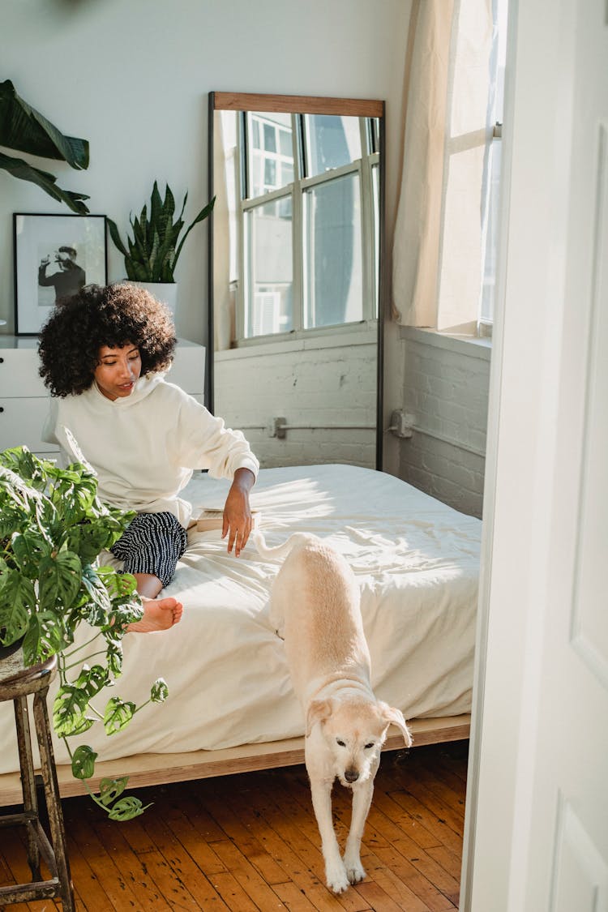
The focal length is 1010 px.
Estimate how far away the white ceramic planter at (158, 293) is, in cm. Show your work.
Edges: (128, 281), (174, 315)
True size ≈ 23.3 cm
Size in pixels = sqrt((174 - 128)^2 + (315 - 281)^2) = 57 px
Depth = focal length * true size / size in pixels = 1010 * 23.3 / 57 = 412.9 cm
